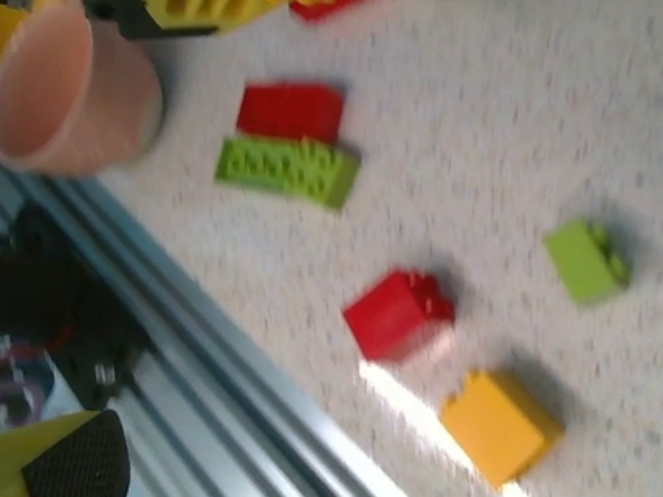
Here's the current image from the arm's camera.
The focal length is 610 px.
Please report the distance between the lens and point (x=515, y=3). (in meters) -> 0.305
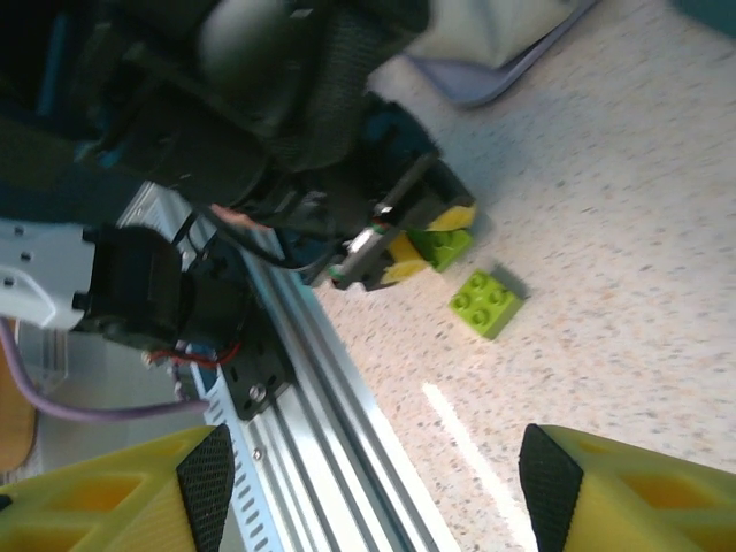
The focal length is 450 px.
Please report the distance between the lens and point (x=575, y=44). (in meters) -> 0.298
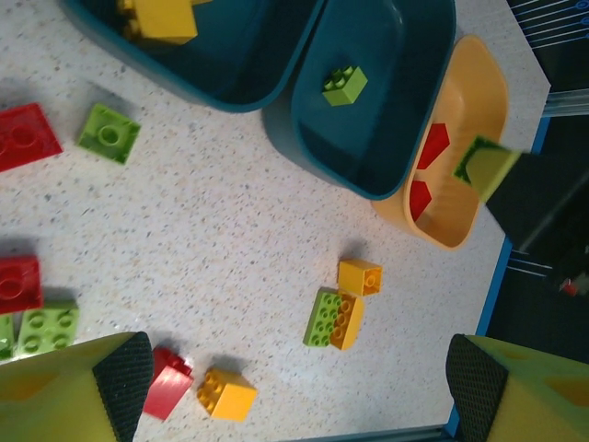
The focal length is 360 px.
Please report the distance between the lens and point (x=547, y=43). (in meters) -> 0.633
